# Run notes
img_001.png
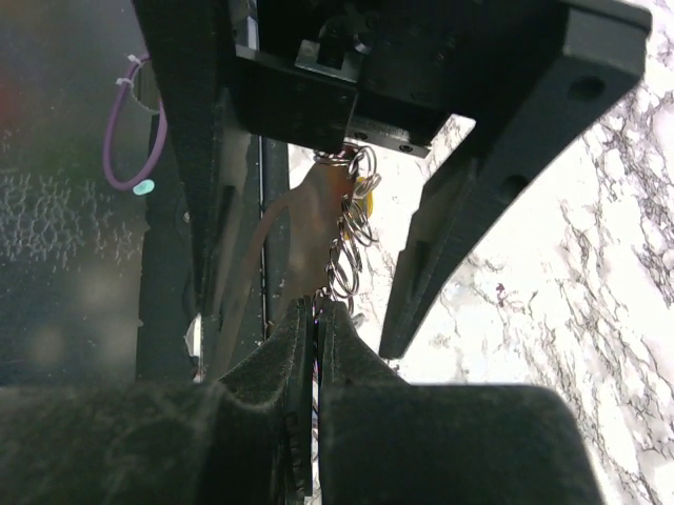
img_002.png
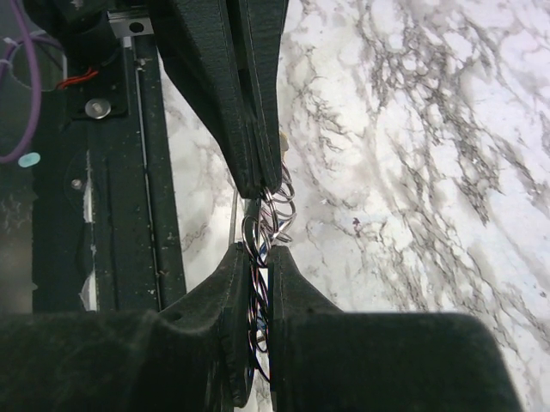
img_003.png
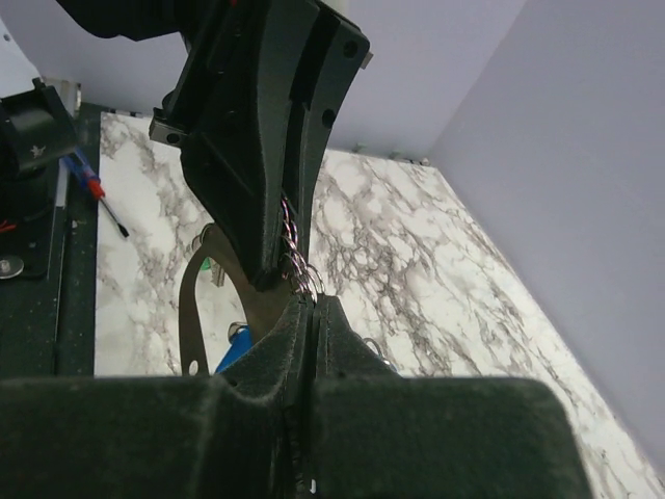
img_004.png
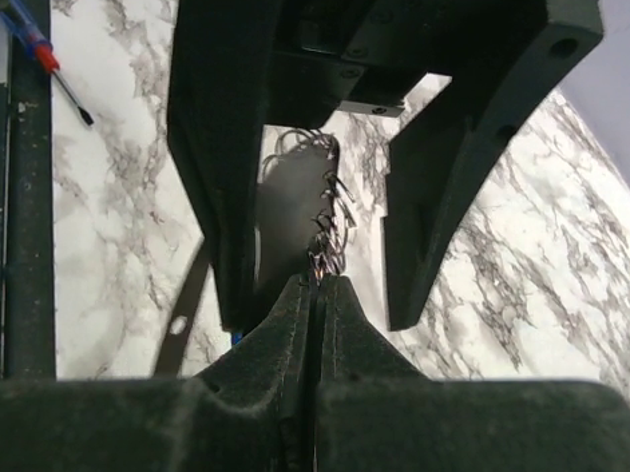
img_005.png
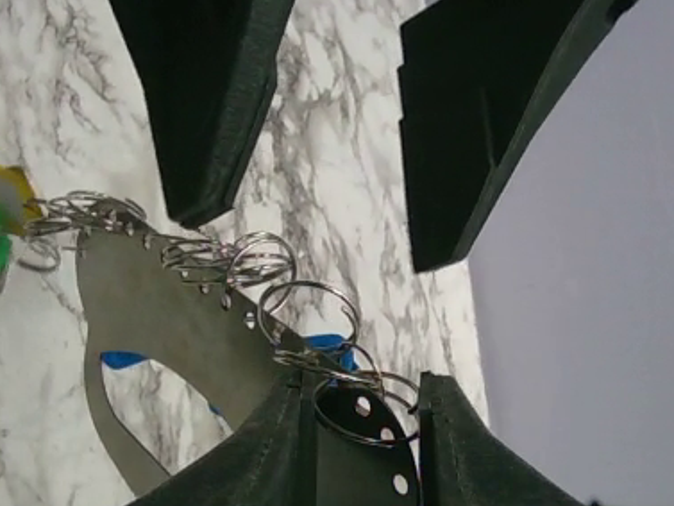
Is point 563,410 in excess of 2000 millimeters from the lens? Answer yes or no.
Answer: No.
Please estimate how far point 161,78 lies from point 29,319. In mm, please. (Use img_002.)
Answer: 472 millimeters.
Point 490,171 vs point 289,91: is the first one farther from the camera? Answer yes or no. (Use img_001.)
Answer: No.
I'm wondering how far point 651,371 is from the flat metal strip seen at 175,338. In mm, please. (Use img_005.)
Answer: 611 millimeters.
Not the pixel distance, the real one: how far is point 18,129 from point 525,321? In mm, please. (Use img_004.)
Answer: 496 millimeters.
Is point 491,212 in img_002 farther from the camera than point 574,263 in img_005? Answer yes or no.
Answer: No.
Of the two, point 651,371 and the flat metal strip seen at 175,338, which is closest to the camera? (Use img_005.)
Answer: The flat metal strip seen at 175,338.
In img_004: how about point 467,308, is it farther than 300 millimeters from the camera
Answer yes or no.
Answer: Yes.
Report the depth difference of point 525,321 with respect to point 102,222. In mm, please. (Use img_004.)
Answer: 85 millimeters.
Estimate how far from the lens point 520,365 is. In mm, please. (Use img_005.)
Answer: 766 millimeters.
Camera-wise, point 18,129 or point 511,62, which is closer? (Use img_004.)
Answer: Point 511,62.
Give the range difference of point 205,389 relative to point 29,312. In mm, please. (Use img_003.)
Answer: -351 millimeters.
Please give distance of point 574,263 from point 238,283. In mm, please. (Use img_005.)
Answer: 635 millimeters.
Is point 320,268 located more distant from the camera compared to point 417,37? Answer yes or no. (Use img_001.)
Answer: Yes.
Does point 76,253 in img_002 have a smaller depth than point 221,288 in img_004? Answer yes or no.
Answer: No.
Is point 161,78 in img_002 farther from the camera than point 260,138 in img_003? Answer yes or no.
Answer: Yes.
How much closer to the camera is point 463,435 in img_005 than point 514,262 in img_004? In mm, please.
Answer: 452 millimeters.
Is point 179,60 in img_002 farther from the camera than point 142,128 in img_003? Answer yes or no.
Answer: No.
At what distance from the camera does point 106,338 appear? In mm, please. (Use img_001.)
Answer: 401 millimeters.
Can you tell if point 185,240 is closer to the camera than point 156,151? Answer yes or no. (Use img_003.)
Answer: Yes.
